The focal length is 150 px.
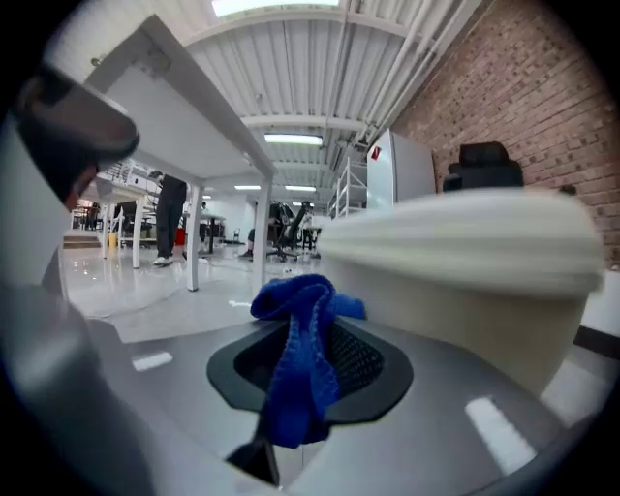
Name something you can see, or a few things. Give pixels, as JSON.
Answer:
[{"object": "bin", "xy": [475, 276]}, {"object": "blue cloth", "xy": [302, 359]}]

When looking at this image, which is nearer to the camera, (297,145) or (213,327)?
(213,327)

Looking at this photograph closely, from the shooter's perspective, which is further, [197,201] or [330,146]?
[330,146]

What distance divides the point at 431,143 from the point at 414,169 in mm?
546

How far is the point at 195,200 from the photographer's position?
2.441ft

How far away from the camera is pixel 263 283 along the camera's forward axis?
72.1cm

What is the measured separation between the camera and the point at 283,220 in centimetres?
236.2

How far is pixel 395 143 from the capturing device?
1.09 m

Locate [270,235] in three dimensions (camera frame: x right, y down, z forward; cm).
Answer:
(-72.4, -14.0, 239.8)

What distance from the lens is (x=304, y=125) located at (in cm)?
238.8

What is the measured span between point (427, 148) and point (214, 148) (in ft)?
5.96

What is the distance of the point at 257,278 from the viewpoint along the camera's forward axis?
2.284 feet

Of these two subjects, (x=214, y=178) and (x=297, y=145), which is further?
(x=297, y=145)

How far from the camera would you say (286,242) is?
7.912 feet

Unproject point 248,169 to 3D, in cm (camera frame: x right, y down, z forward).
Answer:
(-32.9, -37.9, 65.6)

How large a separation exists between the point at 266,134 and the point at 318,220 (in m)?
2.11

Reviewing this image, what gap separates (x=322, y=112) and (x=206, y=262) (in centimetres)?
318.1

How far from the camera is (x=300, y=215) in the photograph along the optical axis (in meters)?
2.32
